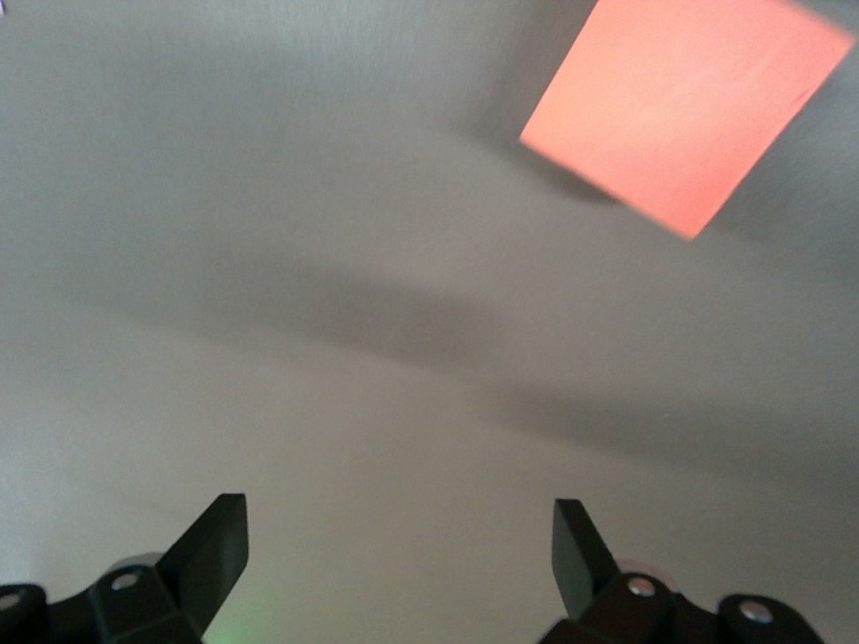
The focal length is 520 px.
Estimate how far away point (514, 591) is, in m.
0.312
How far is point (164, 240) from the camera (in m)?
0.271
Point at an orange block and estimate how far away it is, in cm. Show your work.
Pixel: (669, 97)
Edge pixels: (584, 28), (774, 139)
Size in the image = √((774 - 584)² + (139 - 28)²) = 220 px
Real size ≈ 6.1 cm
Depth = focal length · real size / size in the image = 520 · 6.1 / 220 = 14.4 cm
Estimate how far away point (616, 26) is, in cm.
14.1
